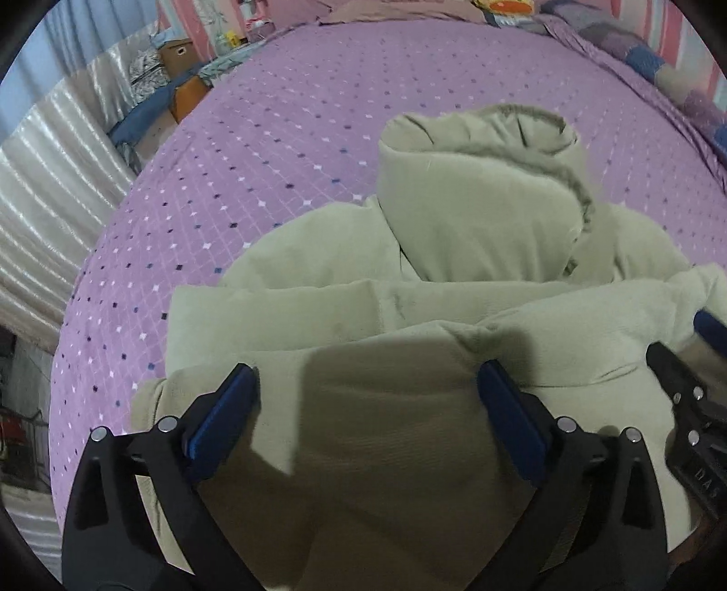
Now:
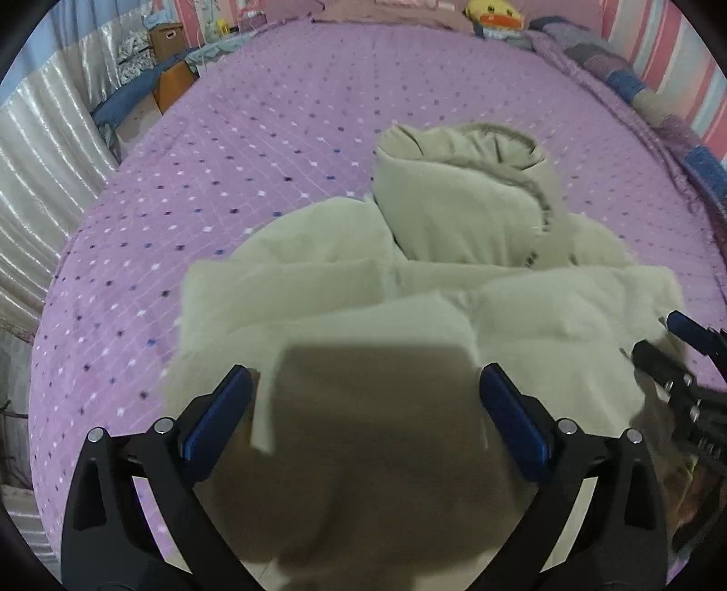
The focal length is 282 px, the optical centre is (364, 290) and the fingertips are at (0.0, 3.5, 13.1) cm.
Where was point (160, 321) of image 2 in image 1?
[160, 344]
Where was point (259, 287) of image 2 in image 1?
[240, 314]
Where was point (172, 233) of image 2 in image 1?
[173, 252]
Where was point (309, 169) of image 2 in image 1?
[313, 173]
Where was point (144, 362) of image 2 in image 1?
[145, 387]
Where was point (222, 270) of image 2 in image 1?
[204, 298]
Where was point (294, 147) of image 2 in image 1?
[298, 151]
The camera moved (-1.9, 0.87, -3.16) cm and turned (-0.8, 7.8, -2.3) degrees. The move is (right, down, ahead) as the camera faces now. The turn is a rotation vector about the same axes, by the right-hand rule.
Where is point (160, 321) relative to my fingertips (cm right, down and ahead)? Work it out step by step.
In image 1: (160, 344)
Lens distortion: large, but it mostly cancels out here
Corrected for the turn = (160, 344) rotated by (0.8, -7.8, 2.3) degrees = (93, 336)
Shift in x = 93 - 160 = -67 px
Pixels from centre = 93 - 364 = -271 px
Depth = (focal length * move right - pixels from centre * move ahead) / shift = (282 * (-1.9) - (-271) * (-3.16)) / (-67) = (-535.8 - 856.36) / (-67) = -1392.16 / (-67) = 20.8 cm
Right of the camera ~ -18.8 cm
Down from the camera ~ 2.8 cm
Offset = (right, down, depth) - fingertips = (-18.8, 2.8, 20.8) - (0.0, 3.5, 13.1) = (-18.8, -0.7, 7.7) cm
Between the fingers? no
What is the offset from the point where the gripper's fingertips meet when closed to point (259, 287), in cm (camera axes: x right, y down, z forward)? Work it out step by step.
In image 1: (240, 314)
Lens distortion: small
Corrected for the turn = (240, 314) rotated by (0.8, -7.8, 2.3) degrees = (190, 305)
Shift in x = 190 - 259 = -69 px
Pixels from centre = 190 - 364 = -174 px
Depth = (focal length * move right - pixels from centre * move ahead) / shift = (282 * (-1.9) - (-174) * (-3.16)) / (-69) = (-535.8 - 549.84) / (-69) = -1085.64 / (-69) = 15.7 cm
Right of the camera ~ -6.2 cm
Down from the camera ~ -0.2 cm
Offset = (right, down, depth) - fingertips = (-6.2, -0.2, 15.7) - (0.0, 3.5, 13.1) = (-6.2, -3.7, 2.6) cm
Between the fingers? no
